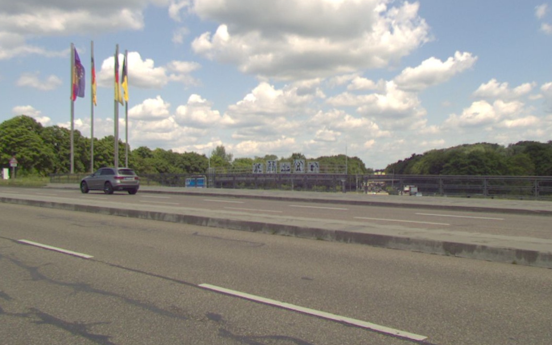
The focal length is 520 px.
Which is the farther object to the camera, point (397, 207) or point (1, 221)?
point (397, 207)

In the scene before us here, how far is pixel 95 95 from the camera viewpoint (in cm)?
7416

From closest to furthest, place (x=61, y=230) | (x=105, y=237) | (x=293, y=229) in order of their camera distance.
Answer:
(x=293, y=229) → (x=105, y=237) → (x=61, y=230)

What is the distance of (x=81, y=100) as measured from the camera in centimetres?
7489

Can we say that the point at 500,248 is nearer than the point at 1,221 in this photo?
Yes

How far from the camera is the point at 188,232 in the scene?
36.1 feet

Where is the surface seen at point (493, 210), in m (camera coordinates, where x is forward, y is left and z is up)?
(19.33, -8.14, -1.39)

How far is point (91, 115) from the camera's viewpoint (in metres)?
74.0

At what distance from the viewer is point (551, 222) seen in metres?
14.8

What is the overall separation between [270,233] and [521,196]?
54.7ft

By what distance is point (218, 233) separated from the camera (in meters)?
10.8

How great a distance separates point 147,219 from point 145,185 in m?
18.1

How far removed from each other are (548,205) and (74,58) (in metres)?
70.0

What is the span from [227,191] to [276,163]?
28.8 meters

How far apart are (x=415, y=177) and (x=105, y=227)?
18032mm

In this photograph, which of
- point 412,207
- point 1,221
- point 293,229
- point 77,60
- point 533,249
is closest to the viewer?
point 533,249

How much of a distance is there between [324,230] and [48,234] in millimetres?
6271

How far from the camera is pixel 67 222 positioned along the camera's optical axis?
13796mm

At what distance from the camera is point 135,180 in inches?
1208

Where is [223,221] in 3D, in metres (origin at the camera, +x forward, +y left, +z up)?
(11.54, 1.15, -1.04)

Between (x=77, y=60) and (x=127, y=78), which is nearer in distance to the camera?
(x=77, y=60)

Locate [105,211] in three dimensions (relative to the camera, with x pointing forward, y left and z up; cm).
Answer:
(1532, 500, -112)

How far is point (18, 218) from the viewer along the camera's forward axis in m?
15.3
